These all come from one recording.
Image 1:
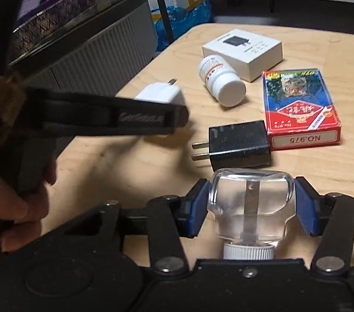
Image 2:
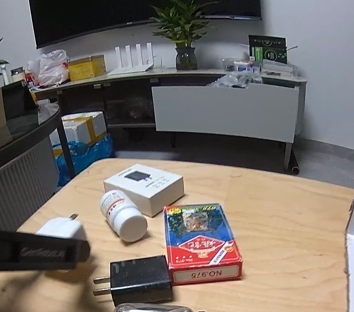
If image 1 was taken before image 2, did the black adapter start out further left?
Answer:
no
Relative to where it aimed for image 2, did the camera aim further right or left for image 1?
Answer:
left
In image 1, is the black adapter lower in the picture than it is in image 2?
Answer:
no
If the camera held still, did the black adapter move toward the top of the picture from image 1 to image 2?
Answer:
no
